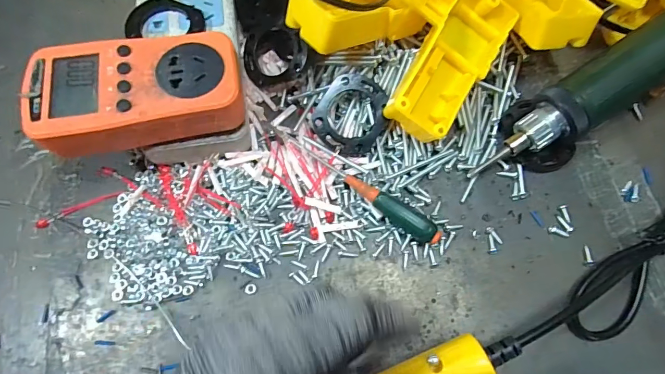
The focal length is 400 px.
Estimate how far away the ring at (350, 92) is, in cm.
29.7
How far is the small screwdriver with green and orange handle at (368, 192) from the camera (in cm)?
28.9
